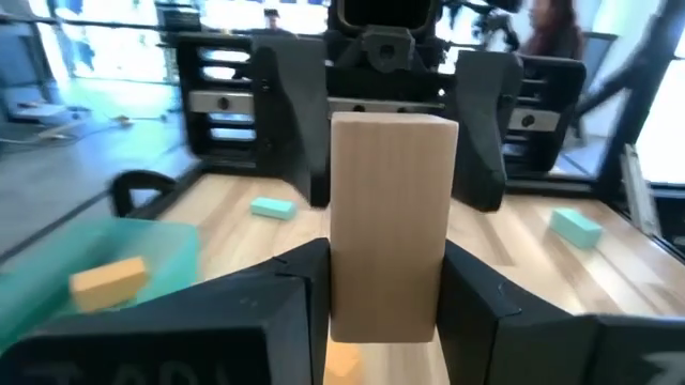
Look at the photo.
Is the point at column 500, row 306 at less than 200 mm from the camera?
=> Yes.
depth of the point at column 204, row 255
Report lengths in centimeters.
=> 42.3
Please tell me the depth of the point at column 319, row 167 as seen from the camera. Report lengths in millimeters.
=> 109
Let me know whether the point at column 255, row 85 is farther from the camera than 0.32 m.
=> No.
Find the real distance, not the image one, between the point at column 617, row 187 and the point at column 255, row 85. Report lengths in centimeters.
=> 68.9
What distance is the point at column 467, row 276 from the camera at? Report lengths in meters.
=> 0.078
